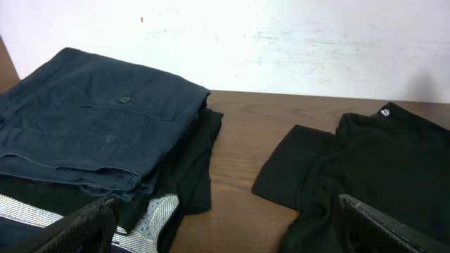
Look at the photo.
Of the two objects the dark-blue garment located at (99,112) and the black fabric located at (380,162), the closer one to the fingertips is the dark-blue garment.
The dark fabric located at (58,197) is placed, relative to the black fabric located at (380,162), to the left in this shot.
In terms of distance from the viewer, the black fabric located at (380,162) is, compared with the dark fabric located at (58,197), farther.
